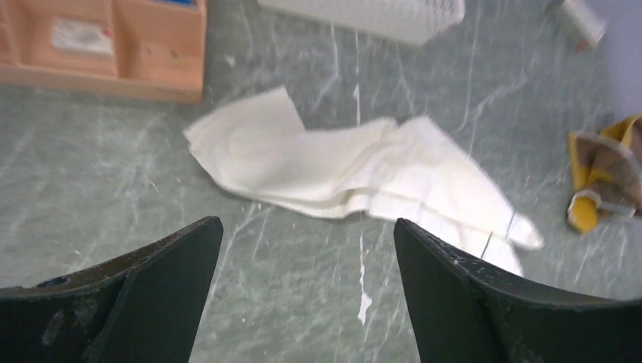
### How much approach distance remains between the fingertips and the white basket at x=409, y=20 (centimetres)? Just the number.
39.0

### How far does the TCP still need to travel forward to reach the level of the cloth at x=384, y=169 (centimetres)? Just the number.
21.8

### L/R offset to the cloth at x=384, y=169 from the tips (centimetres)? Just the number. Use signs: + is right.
+9.2

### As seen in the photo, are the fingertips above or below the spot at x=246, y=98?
below

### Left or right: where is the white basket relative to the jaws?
right

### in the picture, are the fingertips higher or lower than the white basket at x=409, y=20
lower

